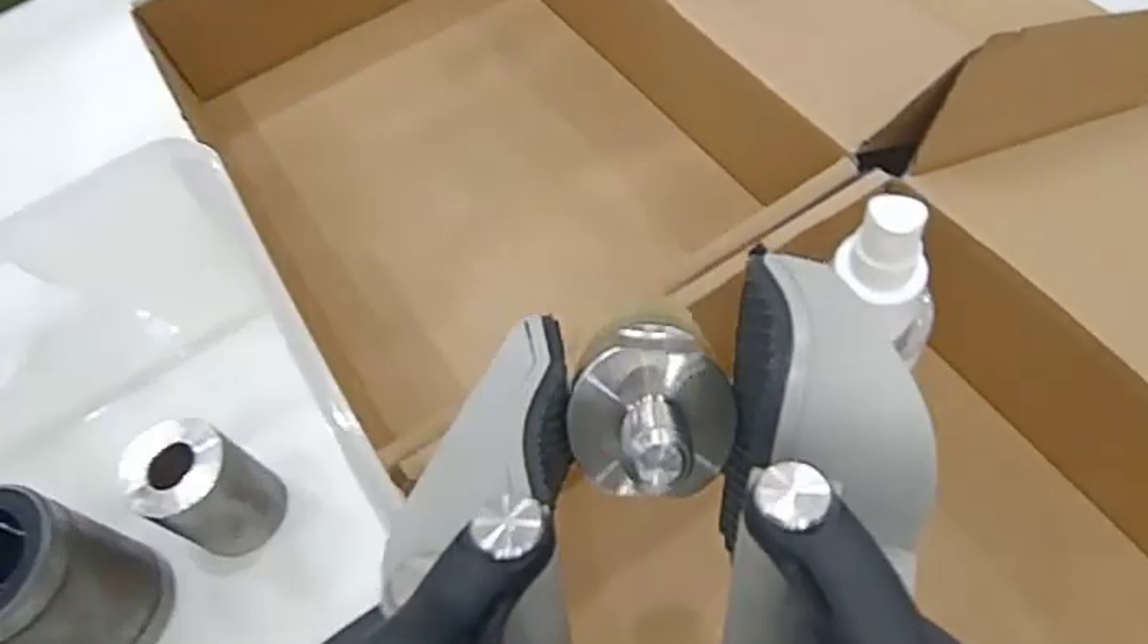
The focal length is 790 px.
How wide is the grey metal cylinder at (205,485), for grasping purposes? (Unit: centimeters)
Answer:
About 3.7cm.
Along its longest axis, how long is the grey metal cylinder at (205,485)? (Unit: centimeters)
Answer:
About 6.1cm.
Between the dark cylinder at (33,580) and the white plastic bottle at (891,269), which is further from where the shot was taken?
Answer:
The dark cylinder.
